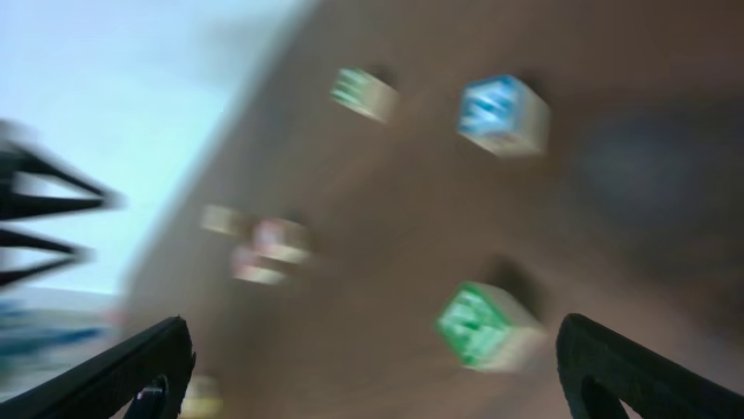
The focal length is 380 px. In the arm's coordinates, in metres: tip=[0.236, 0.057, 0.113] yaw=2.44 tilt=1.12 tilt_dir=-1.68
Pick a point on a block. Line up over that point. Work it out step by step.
Block: at (505, 112)
Where the gripper would land: (575, 358)
Error right in the picture ≈ 0.003 m
Error up in the picture ≈ 0.115 m
Picture right, in the arm's axes = (cos(yaw), sin(yaw)) = (cos(2.44), sin(2.44)) = (-0.764, 0.645)
Picture up, in the arm's axes = (-sin(yaw), cos(yaw)) = (-0.645, -0.764)
Move = error right · picture right + error up · picture up = 0.003 · (-0.764, 0.645) + 0.115 · (-0.645, -0.764) = (-0.076, -0.086) m
Goal = tip + move = (0.236, 0.057) + (-0.076, -0.086) = (0.160, -0.029) m
Length of the move = √((-0.076)² + (-0.086)²) = 0.115 m
Lined up already (within 0.02 m)? 0.115 ≥ 0.02, so no
